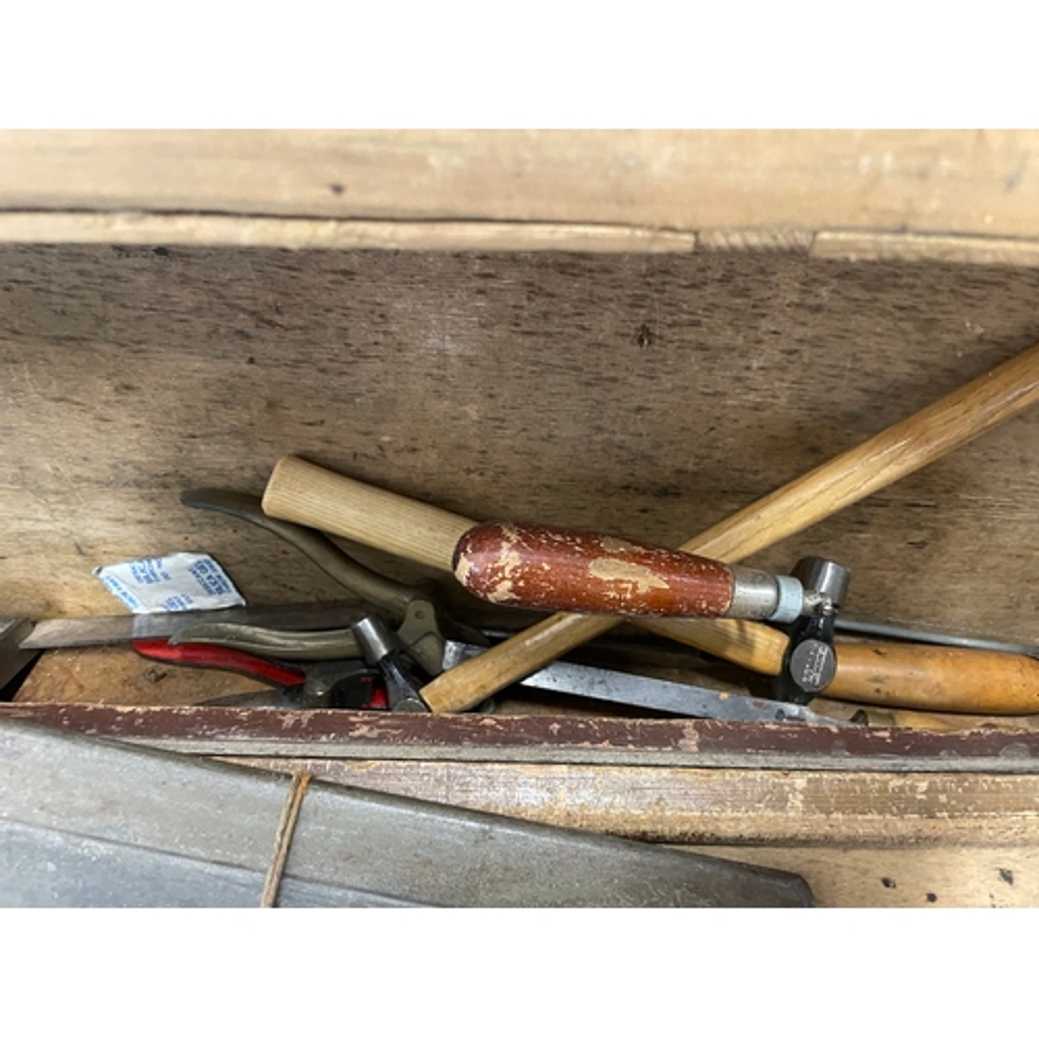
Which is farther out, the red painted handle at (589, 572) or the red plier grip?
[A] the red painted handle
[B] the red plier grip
[B]
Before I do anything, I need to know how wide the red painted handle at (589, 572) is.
0.027 m
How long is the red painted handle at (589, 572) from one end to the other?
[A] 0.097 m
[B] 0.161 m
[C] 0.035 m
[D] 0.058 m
[A]
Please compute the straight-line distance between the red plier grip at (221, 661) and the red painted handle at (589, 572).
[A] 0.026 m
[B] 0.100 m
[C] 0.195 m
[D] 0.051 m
[C]
